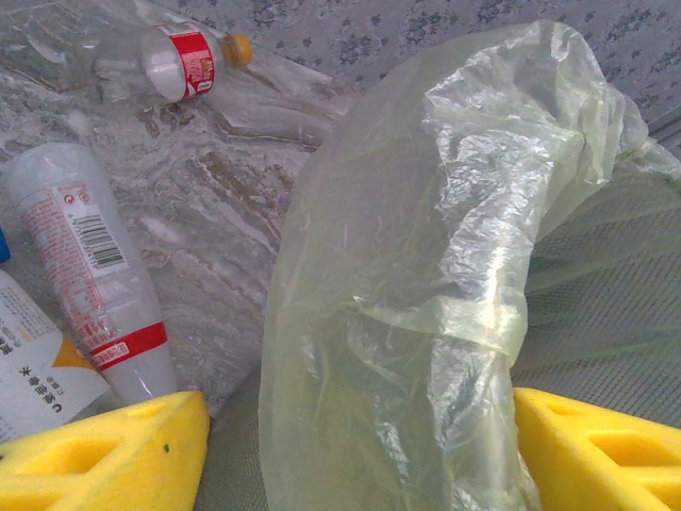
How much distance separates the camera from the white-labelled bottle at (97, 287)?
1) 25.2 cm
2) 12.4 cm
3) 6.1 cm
1) 25.2 cm

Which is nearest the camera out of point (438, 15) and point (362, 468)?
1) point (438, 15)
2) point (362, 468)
2) point (362, 468)

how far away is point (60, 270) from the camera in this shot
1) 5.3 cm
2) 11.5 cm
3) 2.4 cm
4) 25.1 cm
4) 25.1 cm

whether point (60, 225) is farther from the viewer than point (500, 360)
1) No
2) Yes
2) Yes

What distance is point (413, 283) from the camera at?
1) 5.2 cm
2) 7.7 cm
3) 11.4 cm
2) 7.7 cm

